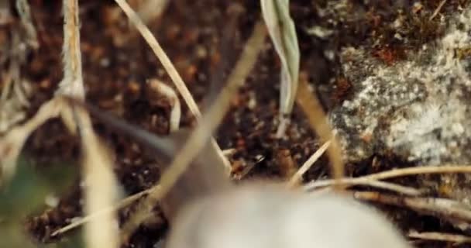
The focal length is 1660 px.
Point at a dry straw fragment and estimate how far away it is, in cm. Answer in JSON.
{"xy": [201, 128], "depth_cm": 18.2}
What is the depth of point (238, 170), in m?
0.194
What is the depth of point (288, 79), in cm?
19.5
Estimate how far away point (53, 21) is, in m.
0.219
